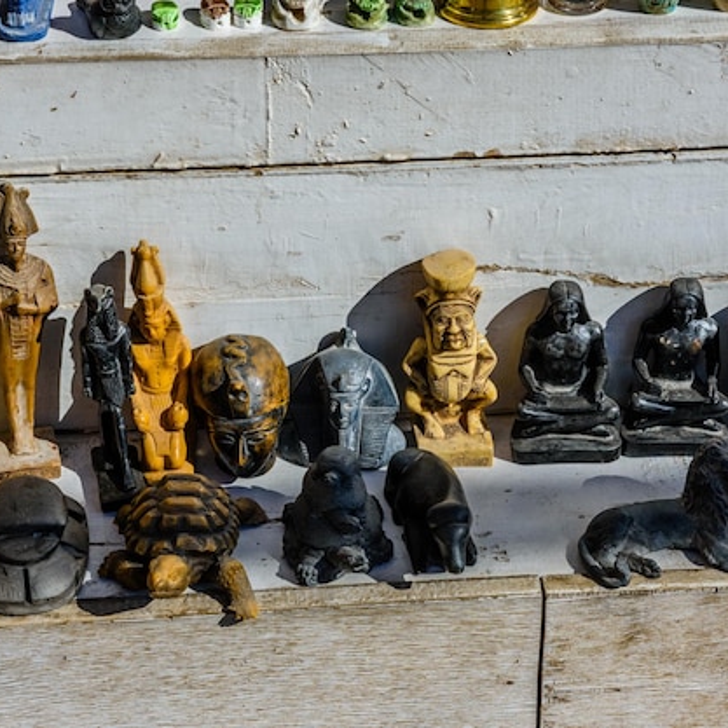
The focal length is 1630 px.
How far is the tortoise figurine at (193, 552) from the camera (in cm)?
307.2
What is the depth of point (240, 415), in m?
3.252
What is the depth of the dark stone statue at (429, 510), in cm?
316.4
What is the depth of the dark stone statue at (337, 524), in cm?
309.2
